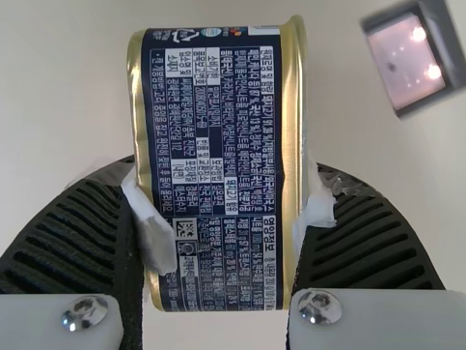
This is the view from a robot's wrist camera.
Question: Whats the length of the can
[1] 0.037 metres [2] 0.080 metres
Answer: [2]

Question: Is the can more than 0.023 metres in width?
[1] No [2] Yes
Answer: [2]

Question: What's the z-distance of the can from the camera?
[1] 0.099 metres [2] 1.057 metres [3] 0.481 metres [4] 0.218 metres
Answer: [1]

